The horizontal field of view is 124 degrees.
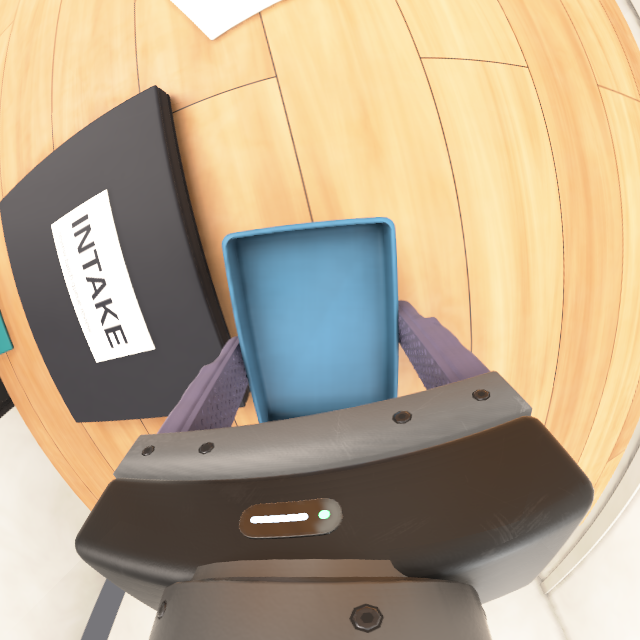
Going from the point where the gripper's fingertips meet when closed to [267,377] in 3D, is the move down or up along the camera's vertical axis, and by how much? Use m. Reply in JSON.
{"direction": "down", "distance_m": 0.028}

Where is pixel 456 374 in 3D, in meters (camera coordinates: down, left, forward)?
(0.018, -0.046, 0.092)

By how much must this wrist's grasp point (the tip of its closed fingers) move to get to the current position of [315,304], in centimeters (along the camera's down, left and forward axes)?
(-2.0, 0.3, -1.0)

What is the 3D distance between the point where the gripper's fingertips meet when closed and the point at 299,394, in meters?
0.044

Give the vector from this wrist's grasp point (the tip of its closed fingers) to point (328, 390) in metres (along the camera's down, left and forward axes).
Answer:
(0.037, -0.006, 0.010)

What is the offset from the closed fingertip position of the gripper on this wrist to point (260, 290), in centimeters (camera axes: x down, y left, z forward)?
(-2.8, 3.5, -1.3)

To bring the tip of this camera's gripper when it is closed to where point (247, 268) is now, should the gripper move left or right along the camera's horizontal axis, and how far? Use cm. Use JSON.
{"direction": "left", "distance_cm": 4.2}

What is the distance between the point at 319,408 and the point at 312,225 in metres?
0.123

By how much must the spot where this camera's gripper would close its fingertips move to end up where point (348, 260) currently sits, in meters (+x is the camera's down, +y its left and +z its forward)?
(-0.044, -0.016, -0.019)

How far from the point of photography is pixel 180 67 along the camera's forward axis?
16.8 cm

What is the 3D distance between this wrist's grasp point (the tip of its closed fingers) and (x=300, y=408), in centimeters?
5.5

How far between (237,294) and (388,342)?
9.4cm

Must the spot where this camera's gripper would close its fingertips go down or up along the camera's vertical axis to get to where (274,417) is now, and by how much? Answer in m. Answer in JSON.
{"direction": "down", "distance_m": 0.059}

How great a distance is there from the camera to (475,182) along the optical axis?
0.204 m

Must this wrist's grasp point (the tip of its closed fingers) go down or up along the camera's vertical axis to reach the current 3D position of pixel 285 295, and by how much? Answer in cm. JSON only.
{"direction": "up", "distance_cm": 2.5}

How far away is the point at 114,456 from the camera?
1.017 feet

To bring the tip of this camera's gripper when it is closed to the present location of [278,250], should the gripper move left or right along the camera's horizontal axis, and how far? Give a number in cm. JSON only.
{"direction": "left", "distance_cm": 2.4}

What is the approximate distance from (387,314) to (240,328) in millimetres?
86

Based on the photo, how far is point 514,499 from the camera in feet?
0.115

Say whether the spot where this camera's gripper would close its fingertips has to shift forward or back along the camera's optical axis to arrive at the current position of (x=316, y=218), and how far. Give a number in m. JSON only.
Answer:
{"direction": "forward", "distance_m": 0.031}
